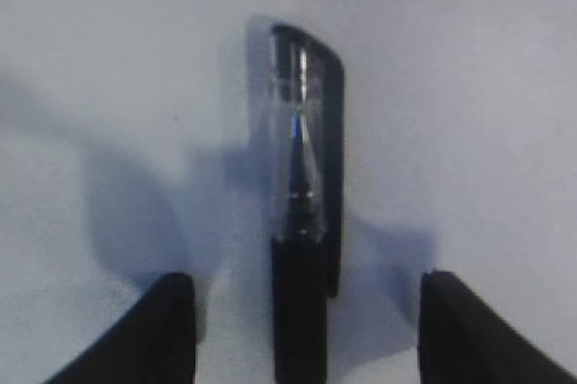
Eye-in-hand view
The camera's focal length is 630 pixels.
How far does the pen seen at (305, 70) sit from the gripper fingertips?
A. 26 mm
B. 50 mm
B
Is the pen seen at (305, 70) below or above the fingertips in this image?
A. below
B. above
B
